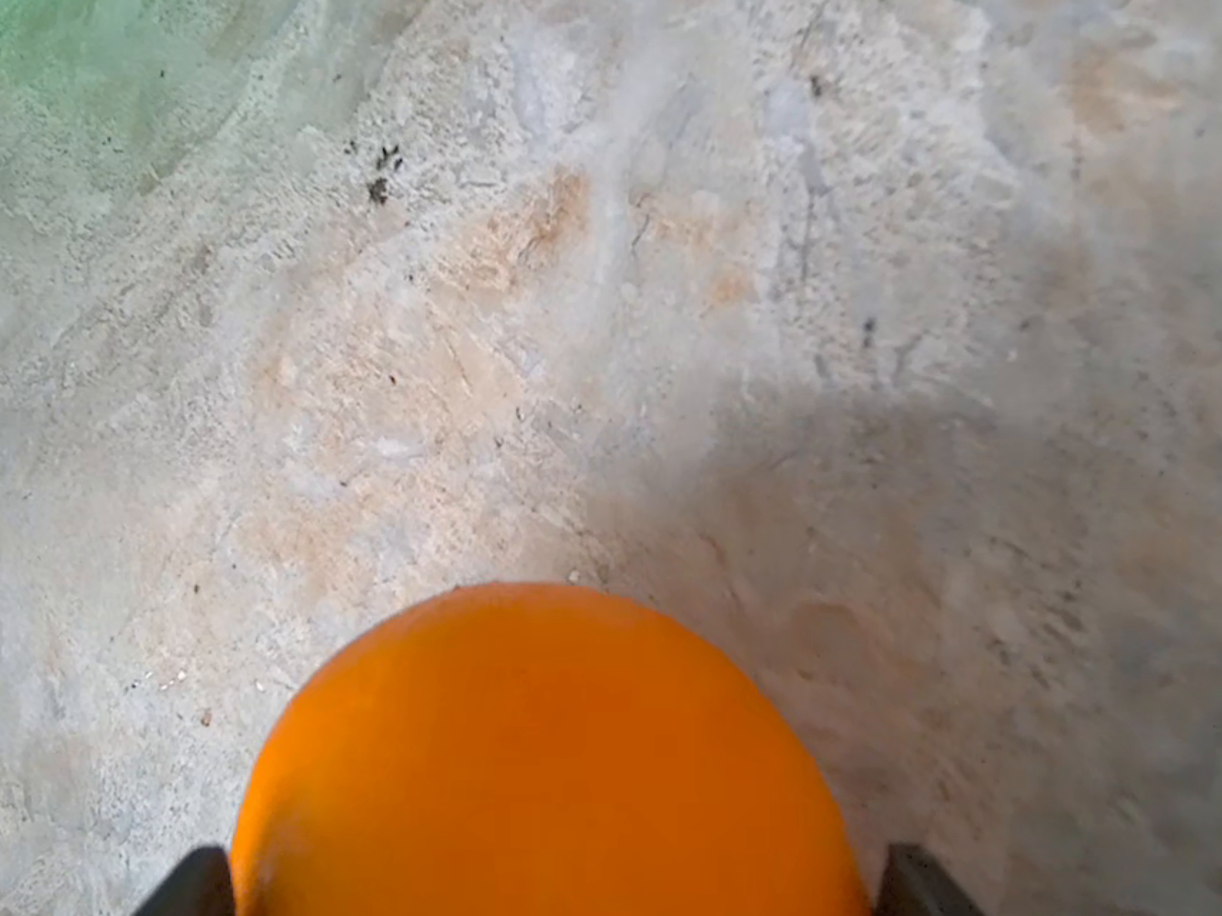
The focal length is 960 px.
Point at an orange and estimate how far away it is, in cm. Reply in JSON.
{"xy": [543, 856], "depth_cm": 7.5}
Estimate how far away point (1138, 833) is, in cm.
10.1
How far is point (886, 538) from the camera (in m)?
0.121
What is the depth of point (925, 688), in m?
0.116
